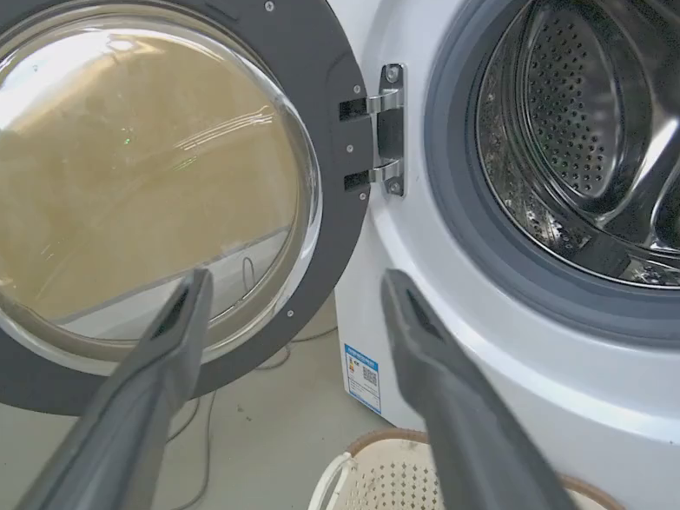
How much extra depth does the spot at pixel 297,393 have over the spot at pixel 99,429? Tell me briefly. About 723 millimetres further away.
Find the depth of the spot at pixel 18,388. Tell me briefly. Close to 343 millimetres.
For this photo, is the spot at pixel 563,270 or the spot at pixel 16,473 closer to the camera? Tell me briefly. That's the spot at pixel 563,270.
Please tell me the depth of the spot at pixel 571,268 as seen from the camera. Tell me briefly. 457 millimetres, roughly.
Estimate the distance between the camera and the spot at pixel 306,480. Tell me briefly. Estimated at 628 millimetres.
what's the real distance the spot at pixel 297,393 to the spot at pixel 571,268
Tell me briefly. roughly 515 millimetres
